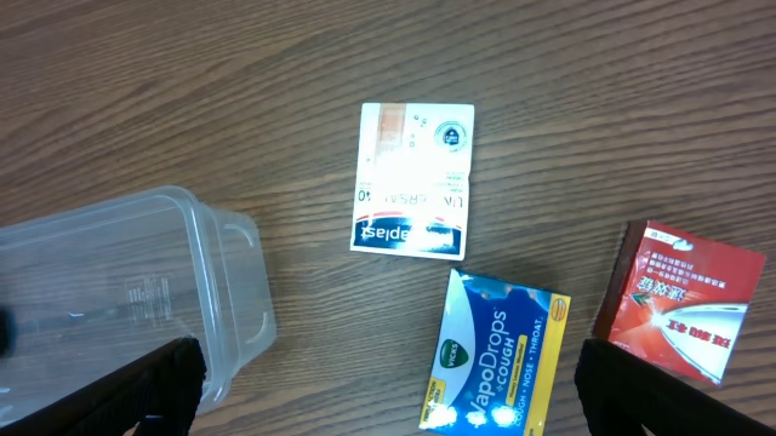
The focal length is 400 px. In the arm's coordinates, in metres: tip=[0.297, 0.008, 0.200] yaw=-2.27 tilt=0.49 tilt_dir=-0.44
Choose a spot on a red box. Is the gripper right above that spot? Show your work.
Red box: pixel (683, 284)
Going straight down, the gripper lands at: (423, 275)
Error right in the image ≈ 0.166 m
Error up in the image ≈ 0.000 m
Image right, in the arm's axes = (cos(yaw), sin(yaw)) = (cos(-2.27), sin(-2.27)) = (-0.644, -0.765)
Image up, in the arm's axes = (-sin(yaw), cos(yaw)) = (0.765, -0.644)
Move = error right · image right + error up · image up = 0.166 · (-0.644, -0.765) + 0.000 · (0.765, -0.644) = (-0.107, -0.127) m
Target = tip + move = (0.297, 0.008) + (-0.107, -0.127) = (0.190, -0.119) m
Distance to move = √((-0.107)² + (-0.127)²) = 0.166 m
Lined up (within 0.02 m)? 0.166 ≥ 0.02, so no
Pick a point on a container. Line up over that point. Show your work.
Container: pixel (133, 273)
Going straight down, the gripper lands at: (423, 275)
Error right in the image ≈ -0.254 m
Error up in the image ≈ -0.004 m
Image right, in the arm's axes = (cos(yaw), sin(yaw)) = (cos(-2.27), sin(-2.27)) = (-0.644, -0.765)
Image up, in the arm's axes = (-sin(yaw), cos(yaw)) = (0.765, -0.644)
Move = error right · image right + error up · image up = -0.254 · (-0.644, -0.765) + (-0.004) · (0.765, -0.644) = (0.161, 0.197) m
Target = tip + move = (0.297, 0.008) + (0.161, 0.197) = (0.458, 0.205) m
Distance to move = √(0.161² + 0.197²) = 0.254 m
Lined up before the move (within 0.02 m)? 0.254 ≥ 0.02, so no
